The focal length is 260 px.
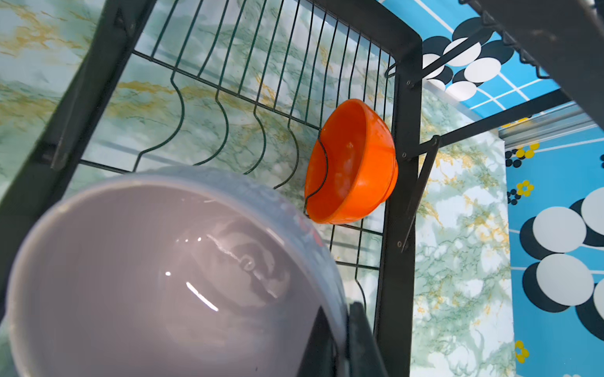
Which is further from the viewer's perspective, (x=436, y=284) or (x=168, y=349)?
(x=436, y=284)

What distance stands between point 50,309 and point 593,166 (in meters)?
0.648

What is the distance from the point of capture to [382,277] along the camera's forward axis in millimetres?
283

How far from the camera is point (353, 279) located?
301mm

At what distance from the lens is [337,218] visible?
21.5 cm

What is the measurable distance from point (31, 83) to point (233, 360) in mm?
239

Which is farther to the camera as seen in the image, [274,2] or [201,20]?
[274,2]

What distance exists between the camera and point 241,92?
0.275m

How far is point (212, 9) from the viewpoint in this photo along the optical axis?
274mm

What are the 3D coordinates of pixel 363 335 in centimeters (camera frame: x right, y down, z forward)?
(1.7, 3.6, 7.0)

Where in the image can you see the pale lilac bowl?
[168,284]

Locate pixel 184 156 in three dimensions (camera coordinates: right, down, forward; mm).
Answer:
(-104, -28, 246)

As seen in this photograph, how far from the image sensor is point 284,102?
297 millimetres

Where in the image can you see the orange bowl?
(350,164)

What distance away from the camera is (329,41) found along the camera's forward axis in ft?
1.092

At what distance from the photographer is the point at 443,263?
1.208 feet

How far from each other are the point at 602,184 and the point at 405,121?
371 millimetres

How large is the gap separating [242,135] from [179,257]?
16.2 centimetres

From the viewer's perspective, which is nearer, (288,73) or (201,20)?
(201,20)
